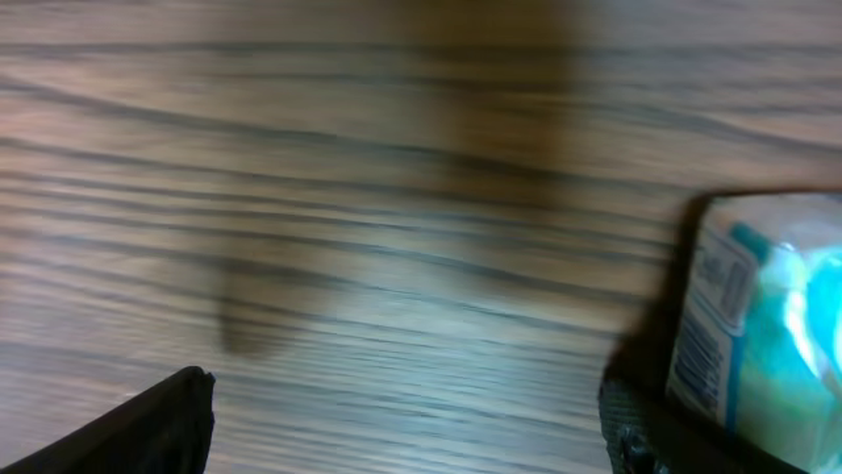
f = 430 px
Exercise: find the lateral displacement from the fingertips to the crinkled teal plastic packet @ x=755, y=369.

0.053 m right, roughly.

